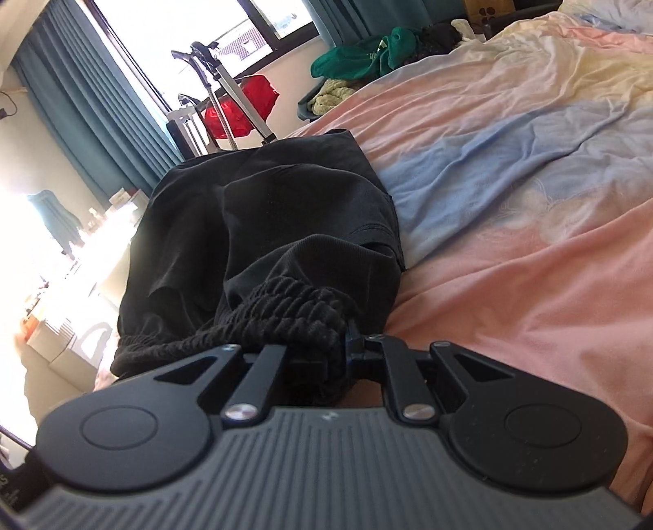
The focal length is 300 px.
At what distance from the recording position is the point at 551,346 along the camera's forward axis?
148 millimetres

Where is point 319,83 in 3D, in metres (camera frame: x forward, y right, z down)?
(1.478, -0.073, -0.925)

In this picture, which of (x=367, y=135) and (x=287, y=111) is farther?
(x=287, y=111)

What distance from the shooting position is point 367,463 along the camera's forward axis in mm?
43

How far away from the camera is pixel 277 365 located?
0.078 metres

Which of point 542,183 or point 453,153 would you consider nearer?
point 542,183

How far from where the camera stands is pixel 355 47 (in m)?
1.385

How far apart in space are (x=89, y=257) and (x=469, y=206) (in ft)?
5.284

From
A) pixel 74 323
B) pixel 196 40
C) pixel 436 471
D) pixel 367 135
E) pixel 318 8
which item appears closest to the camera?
pixel 436 471

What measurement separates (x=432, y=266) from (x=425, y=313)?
0.049 metres

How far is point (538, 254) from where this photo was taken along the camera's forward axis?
186 mm

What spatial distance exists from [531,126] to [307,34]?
1.724m

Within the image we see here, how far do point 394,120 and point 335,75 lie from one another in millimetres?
1127

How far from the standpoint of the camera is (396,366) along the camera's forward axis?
77 millimetres

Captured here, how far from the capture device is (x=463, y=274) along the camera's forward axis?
225mm

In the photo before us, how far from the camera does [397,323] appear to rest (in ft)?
0.734

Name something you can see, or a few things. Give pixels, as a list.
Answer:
- bunched waistband (294,302)

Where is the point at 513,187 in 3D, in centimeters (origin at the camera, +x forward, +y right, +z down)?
(25.7, 17.7, -6.5)
